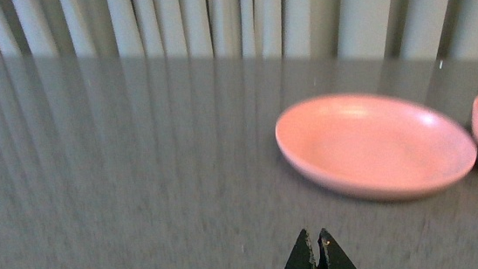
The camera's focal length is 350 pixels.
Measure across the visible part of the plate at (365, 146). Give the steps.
True size ≈ 18.3 cm
Edges: (276, 130), (473, 163)
Apparent size = √((473 − 276)² + (163 − 130)²) = 200 px
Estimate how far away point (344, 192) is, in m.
0.290
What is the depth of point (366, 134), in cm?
39.7
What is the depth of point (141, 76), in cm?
59.8
